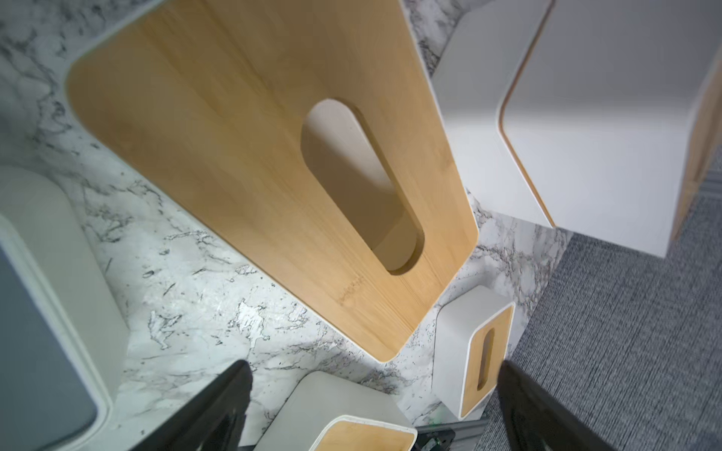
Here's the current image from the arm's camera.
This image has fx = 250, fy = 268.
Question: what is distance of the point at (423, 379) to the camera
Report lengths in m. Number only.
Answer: 0.418

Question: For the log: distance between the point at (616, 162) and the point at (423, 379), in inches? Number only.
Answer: 15.1

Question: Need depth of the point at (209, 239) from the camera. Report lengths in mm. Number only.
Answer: 182

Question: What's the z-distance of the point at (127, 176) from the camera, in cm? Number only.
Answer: 14.8

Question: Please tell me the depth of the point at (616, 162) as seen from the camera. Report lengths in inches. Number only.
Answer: 5.9

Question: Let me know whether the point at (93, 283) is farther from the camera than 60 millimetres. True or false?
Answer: True.

